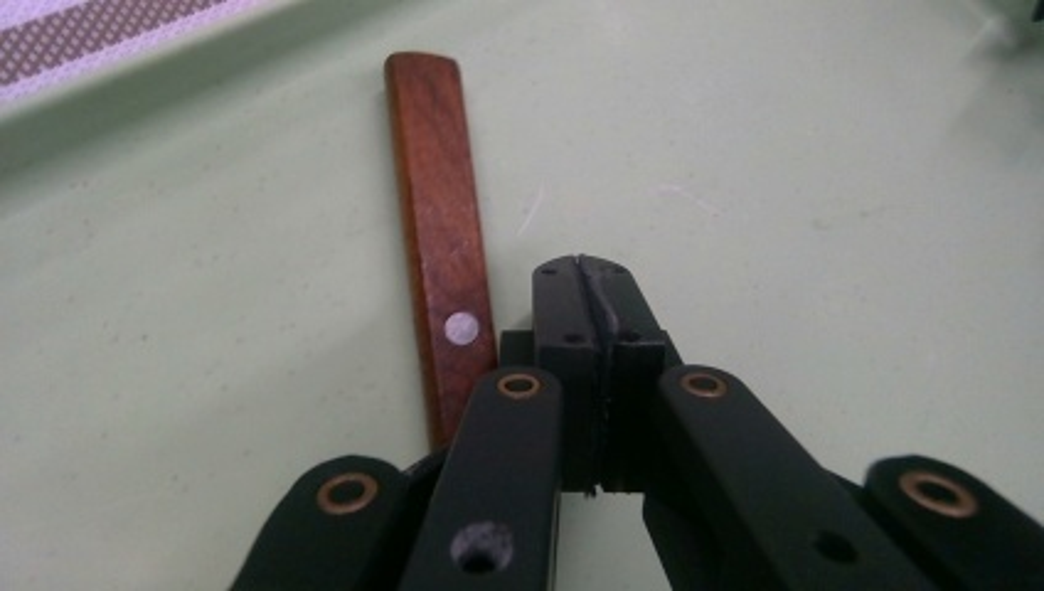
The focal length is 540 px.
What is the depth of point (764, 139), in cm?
15.5
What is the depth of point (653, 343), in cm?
7.6
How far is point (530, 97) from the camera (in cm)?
13.3
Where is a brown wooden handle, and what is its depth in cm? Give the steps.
Position in the image: (422, 77)
Opposite edges: (408, 251), (481, 242)
Size in the image = sqrt((481 - 408)^2 + (251 - 242)^2) = 74 px
Real size ≈ 1.4 cm
Distance from the camera = focal length * real size / size in the image = 540 * 1.4 / 74 = 10.2 cm
